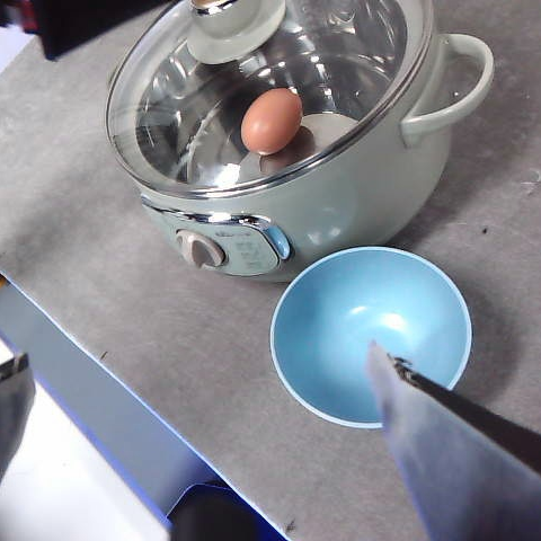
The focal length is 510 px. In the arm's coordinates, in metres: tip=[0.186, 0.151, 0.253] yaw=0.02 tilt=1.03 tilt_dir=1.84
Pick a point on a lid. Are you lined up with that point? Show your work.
Lid: pixel (347, 55)
Spot straight below the gripper: (348, 518)
Offset right in the picture ≈ 0.064 m
Offset up in the picture ≈ 0.325 m
Picture right, in the arm's axes = (cos(yaw), sin(yaw)) = (cos(0.02), sin(0.02)) = (1.000, 0.020)
Picture up, in the arm's axes = (-sin(yaw), cos(yaw)) = (-0.020, 1.000)
Move = offset right × picture right + offset up × picture up = 0.064 × (1.000, 0.020) + 0.325 × (-0.020, 1.000) = (0.058, 0.326) m
New position = tip + move = (0.186, 0.151) + (0.058, 0.326) = (0.244, 0.477) m
Length of the move = √(0.058² + 0.326²) = 0.331 m
Lined up (within 0.02 m)? 0.331 ≥ 0.02, so no
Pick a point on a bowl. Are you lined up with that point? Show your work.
Bowl: pixel (360, 295)
Spot straight below the gripper: (348, 518)
Offset right in the picture ≈ 0.035 m
Offset up in the picture ≈ 0.139 m
Picture right, in the arm's axes = (cos(yaw), sin(yaw)) = (cos(0.02), sin(0.02)) = (1.000, 0.020)
Picture up, in the arm's axes = (-sin(yaw), cos(yaw)) = (-0.020, 1.000)
Move = offset right × picture right + offset up × picture up = 0.035 × (1.000, 0.020) + 0.139 × (-0.020, 1.000) = (0.032, 0.140) m
New position = tip + move = (0.186, 0.151) + (0.032, 0.140) = (0.218, 0.291) m
Length of the move = √(0.032² + 0.140²) = 0.144 m
Lined up (within 0.02 m)? 0.144 ≥ 0.02, so no
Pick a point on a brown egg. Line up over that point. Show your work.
Brown egg: pixel (272, 118)
Spot straight below the gripper: (348, 518)
Offset right in the picture ≈ -0.001 m
Offset up in the picture ≈ 0.264 m
Picture right, in the arm's axes = (cos(yaw), sin(yaw)) = (cos(0.02), sin(0.02)) = (1.000, 0.020)
Picture up, in the arm's axes = (-sin(yaw), cos(yaw)) = (-0.020, 1.000)
Move = offset right × picture right + offset up × picture up = -0.001 × (1.000, 0.020) + 0.264 × (-0.020, 1.000) = (-0.006, 0.264) m
New position = tip + move = (0.186, 0.151) + (-0.006, 0.264) = (0.180, 0.415) m
Length of the move = √((-0.006)² + 0.264²) = 0.264 m
Lined up before the move (within 0.02 m)? 0.264 ≥ 0.02, so no
